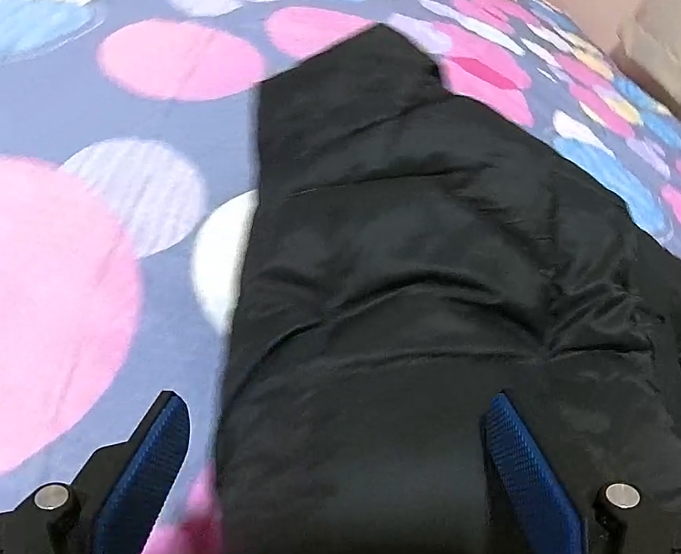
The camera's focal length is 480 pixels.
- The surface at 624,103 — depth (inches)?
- 27.1 in
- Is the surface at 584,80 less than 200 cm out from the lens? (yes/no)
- yes
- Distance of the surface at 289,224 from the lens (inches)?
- 7.1 in
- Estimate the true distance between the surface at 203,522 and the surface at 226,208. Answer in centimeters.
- 16.2 cm
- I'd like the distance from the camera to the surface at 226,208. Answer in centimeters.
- 25.5 cm
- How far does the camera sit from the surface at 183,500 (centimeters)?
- 15.4 cm
